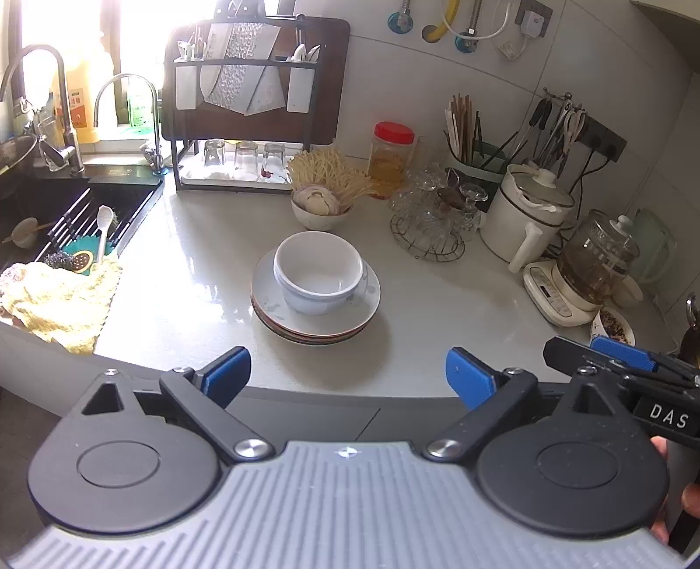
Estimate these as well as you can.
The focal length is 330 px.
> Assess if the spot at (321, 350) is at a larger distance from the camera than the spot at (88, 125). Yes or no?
no
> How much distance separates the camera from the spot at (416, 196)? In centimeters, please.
The estimated depth of the spot at (416, 196) from the camera is 59.3 cm.
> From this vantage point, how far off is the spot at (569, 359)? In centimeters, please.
Relative to the camera, the spot at (569, 359) sits at a depth of 14.4 cm.
